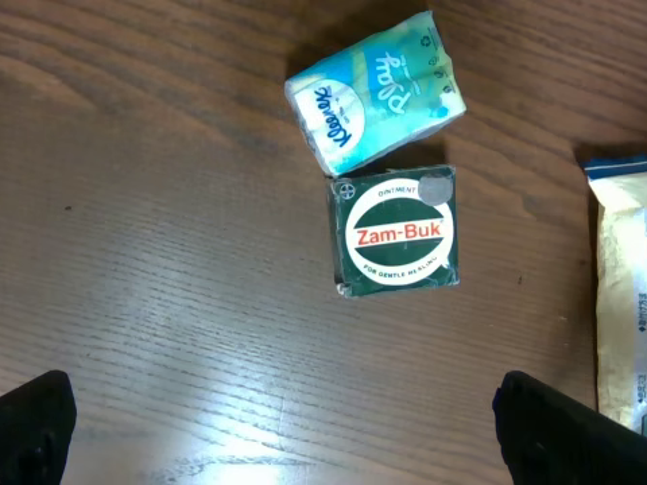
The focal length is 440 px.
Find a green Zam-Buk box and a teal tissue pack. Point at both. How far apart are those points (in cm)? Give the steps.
Green Zam-Buk box: at (392, 208), depth ~ 22.2 cm
Teal tissue pack: at (375, 99), depth ~ 20.2 cm
Gap across the image ~ 5.1 cm
Depth gap = 22.2 - 20.2 = 2.0 cm
Distance = sqrt(gap across the image**2 + depth gap**2) = sqrt(5.1**2 + 2.0**2) = 5.5 cm
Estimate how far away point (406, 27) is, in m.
0.20
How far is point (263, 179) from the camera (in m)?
0.24
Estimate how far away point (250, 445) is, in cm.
27.2
